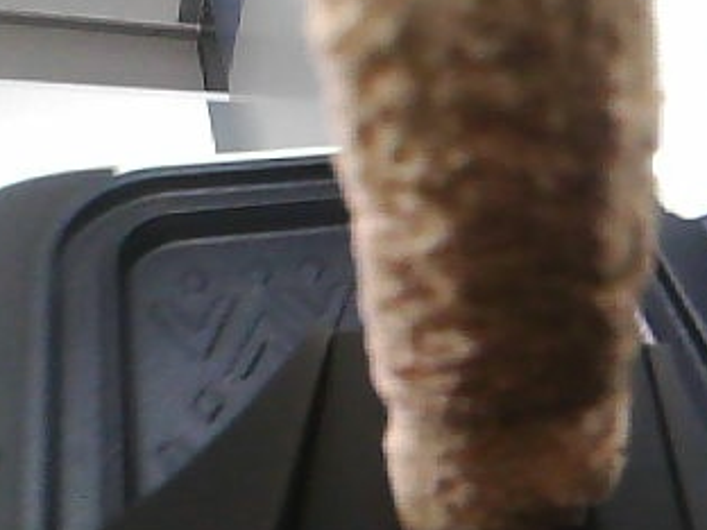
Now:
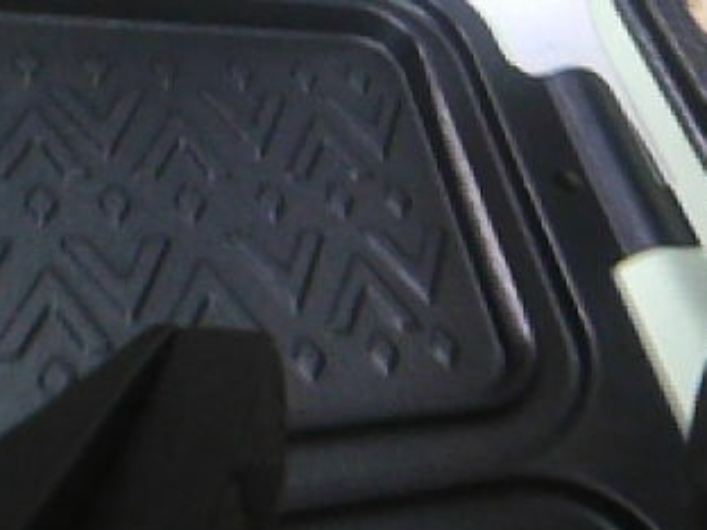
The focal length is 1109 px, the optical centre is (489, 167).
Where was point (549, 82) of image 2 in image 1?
[706, 222]
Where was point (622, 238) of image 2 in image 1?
out of view
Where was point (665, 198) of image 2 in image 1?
out of view
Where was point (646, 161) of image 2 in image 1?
out of view
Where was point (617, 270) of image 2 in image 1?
out of view
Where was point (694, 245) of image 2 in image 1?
out of view
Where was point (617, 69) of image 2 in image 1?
out of view
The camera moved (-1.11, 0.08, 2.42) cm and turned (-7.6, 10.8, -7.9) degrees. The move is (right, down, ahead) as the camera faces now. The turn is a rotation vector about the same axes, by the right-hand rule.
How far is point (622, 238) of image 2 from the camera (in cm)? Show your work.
Match in image 1: out of view, so can't triangulate
Depth by eye ≈ 22.1 cm
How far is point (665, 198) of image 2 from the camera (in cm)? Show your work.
Match in image 1: out of view, so can't triangulate
Depth by eye ≈ 22.7 cm
